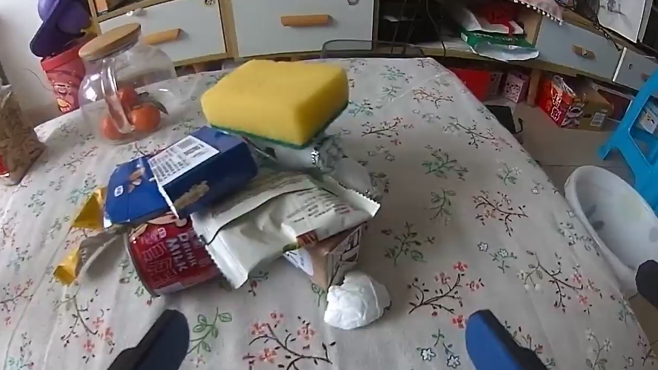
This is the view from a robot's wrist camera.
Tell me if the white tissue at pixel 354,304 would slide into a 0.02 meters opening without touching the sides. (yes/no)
no
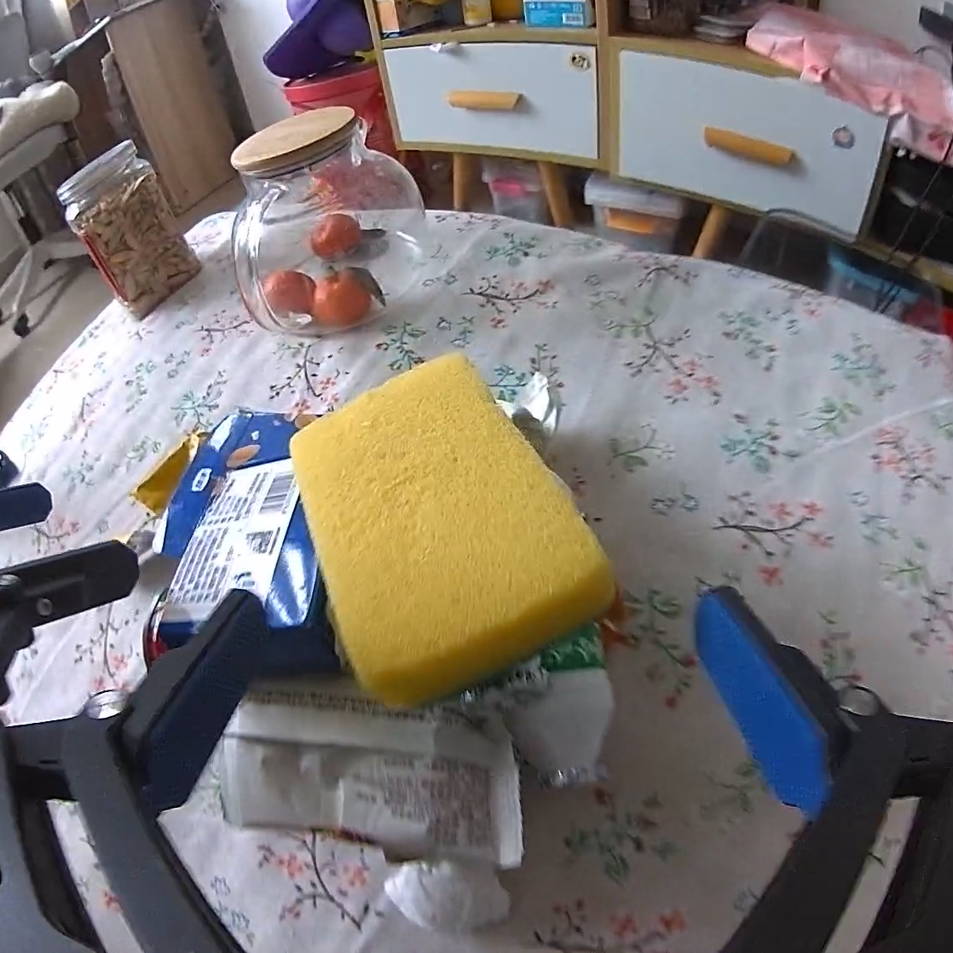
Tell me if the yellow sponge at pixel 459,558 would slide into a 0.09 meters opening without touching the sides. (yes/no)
yes
